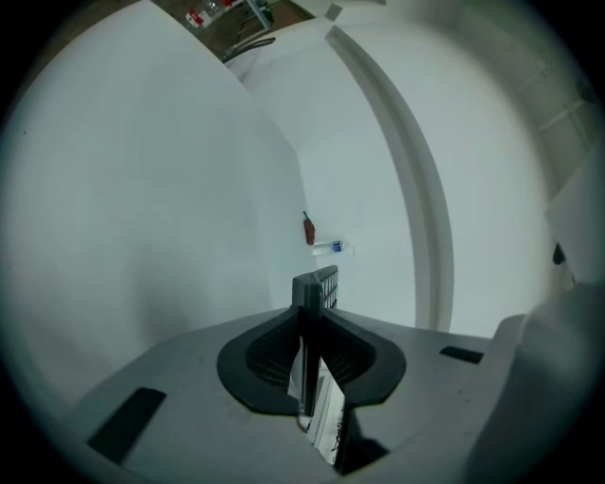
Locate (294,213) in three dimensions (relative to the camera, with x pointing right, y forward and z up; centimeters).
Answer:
(-4.2, 60.4, 11.9)

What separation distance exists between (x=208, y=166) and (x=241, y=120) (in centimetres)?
22.8

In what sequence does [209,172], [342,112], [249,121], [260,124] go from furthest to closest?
1. [342,112]
2. [260,124]
3. [249,121]
4. [209,172]

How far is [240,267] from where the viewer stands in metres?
0.259

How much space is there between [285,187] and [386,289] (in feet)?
2.405

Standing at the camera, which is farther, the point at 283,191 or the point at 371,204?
the point at 371,204

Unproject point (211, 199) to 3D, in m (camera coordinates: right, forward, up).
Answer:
(-0.156, 0.211, 0.069)

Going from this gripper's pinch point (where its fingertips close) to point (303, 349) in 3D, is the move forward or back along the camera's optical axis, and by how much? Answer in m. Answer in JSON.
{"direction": "back", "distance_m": 0.022}

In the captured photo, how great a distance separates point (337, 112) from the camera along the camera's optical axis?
2.314 feet

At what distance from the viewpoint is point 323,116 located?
736 millimetres

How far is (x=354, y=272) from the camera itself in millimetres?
754

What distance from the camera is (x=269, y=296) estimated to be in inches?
13.31

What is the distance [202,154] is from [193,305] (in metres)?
0.242

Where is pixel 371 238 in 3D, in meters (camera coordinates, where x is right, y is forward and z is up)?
(0.359, 0.714, 0.011)

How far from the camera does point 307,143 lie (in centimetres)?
78.2

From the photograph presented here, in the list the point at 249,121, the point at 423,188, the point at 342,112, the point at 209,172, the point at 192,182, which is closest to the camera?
the point at 192,182

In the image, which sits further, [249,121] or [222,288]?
[249,121]

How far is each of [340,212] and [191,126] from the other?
711 millimetres

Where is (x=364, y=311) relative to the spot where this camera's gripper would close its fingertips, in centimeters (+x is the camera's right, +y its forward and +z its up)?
(34.2, 63.6, -35.9)

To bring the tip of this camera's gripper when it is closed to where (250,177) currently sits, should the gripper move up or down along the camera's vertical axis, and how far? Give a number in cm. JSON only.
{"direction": "up", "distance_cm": 21.5}

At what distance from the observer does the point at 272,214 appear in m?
0.424

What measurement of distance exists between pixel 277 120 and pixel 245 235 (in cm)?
101.1

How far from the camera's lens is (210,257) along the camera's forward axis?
7.78 inches

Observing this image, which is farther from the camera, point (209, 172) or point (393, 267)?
point (393, 267)

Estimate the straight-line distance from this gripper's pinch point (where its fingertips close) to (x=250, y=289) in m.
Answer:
0.208

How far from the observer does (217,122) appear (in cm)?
22.7

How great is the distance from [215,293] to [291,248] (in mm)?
347
